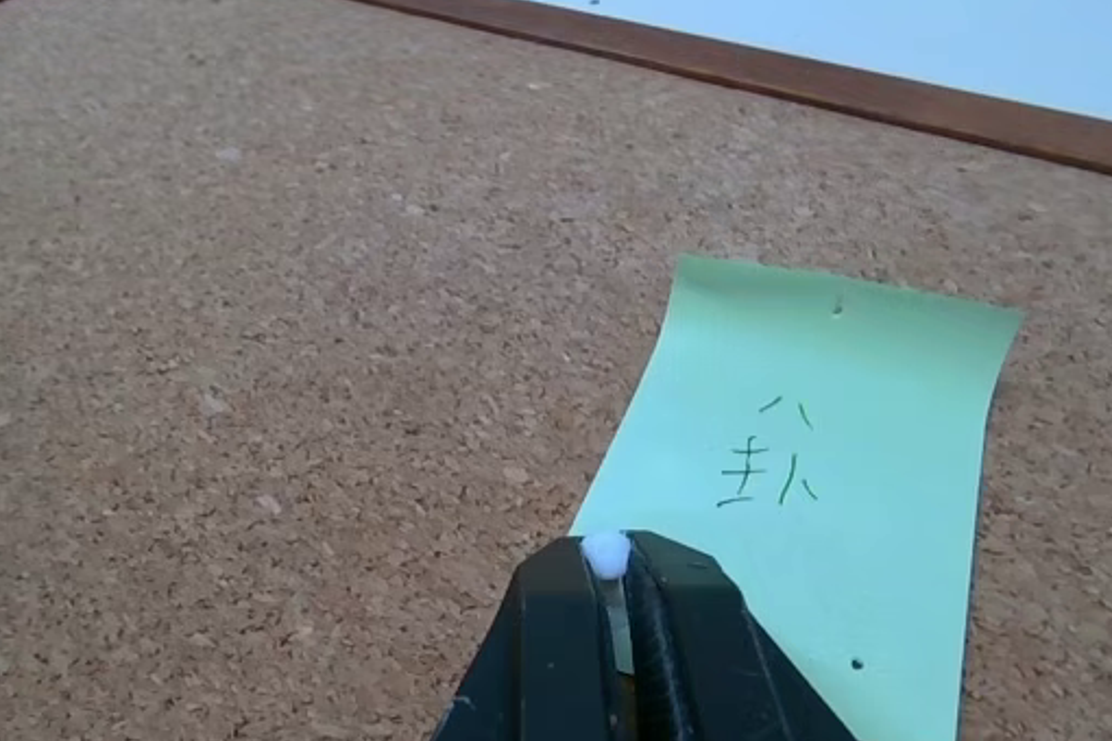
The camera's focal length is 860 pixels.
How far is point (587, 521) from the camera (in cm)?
11.8
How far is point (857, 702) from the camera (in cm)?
9.8
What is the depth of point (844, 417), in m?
0.127
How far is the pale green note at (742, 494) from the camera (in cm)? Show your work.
Physical size ≈ 5.1 cm
Endpoints: (598, 468), (976, 537)
Size in the image = √((976 − 598)² + (537 − 468)²) = 384 px
Distance = focal length × physical size ÷ size in the image = 860 × 5.1 ÷ 384 = 11.4 cm
